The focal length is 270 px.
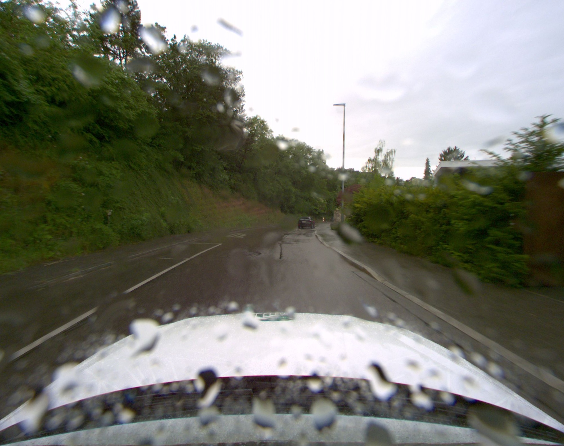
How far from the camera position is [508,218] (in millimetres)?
5657

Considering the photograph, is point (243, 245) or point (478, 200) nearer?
point (478, 200)

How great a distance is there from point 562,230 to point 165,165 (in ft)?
64.5

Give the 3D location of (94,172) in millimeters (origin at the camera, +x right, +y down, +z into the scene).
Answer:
(-7208, -1910, 9937)

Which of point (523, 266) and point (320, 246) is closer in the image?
point (523, 266)

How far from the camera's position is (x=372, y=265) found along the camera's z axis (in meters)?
7.23

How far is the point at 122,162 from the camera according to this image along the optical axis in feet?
43.2

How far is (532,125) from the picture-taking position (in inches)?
208

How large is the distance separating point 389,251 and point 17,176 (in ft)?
39.3

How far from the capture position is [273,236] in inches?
738

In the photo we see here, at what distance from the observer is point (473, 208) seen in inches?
226

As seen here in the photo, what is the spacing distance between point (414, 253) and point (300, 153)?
55.3 meters

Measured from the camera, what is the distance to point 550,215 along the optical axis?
16.7 ft

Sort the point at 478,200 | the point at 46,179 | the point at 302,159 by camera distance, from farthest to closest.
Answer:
1. the point at 302,159
2. the point at 46,179
3. the point at 478,200

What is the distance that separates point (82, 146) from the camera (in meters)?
11.1

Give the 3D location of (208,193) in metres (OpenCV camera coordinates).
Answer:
(-7.46, -2.88, 26.76)

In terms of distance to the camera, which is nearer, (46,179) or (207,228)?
(46,179)

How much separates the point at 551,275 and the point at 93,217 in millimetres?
12882

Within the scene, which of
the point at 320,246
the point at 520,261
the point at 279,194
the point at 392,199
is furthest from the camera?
the point at 279,194

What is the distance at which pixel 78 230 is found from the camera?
897 cm

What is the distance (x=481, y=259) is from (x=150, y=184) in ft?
51.5

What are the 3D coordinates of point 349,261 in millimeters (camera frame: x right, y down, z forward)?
(1955, 1122, 8287)

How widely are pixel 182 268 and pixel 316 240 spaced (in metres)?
9.75
